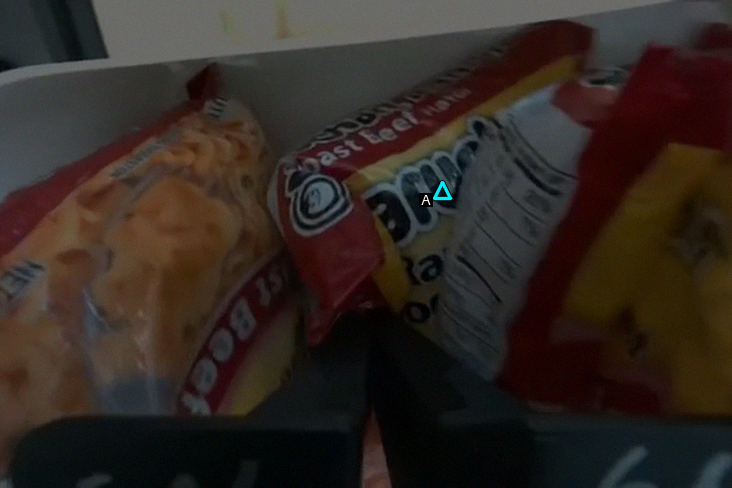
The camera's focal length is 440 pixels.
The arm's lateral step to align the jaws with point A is 0.013 m right.
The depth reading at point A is 0.092 m.
